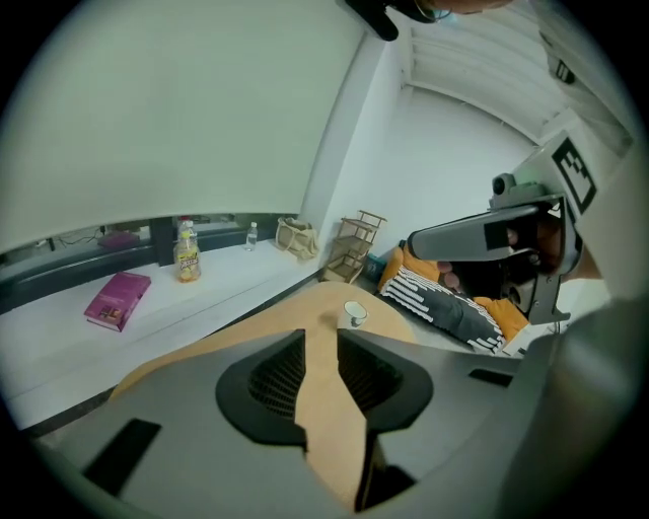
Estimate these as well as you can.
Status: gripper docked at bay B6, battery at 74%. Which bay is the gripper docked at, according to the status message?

The gripper is docked at bay B6.

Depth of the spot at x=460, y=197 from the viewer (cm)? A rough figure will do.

144

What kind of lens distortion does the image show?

Wide fisheye distortion with dark corners

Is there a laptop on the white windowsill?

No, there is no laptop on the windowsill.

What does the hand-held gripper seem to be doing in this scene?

Approaching a cup on a table

